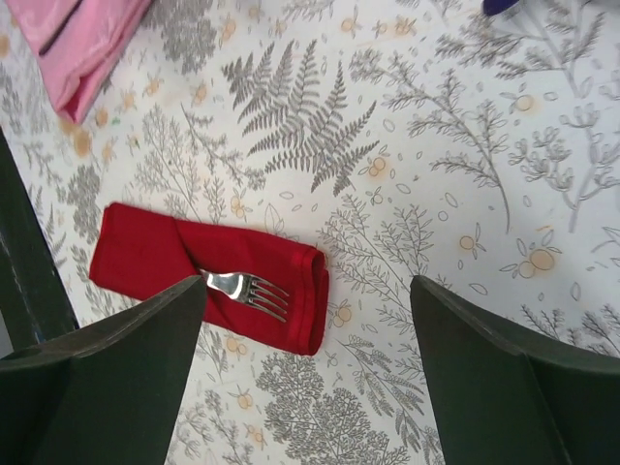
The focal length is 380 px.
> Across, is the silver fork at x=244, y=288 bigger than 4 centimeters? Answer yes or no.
no
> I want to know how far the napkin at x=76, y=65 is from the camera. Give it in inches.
14.7 inches
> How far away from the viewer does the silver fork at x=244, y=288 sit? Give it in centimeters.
29.8 centimeters
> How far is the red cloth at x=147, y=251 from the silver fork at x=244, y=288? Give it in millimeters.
104 millimeters
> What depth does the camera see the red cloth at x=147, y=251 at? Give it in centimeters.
33.6 centimeters
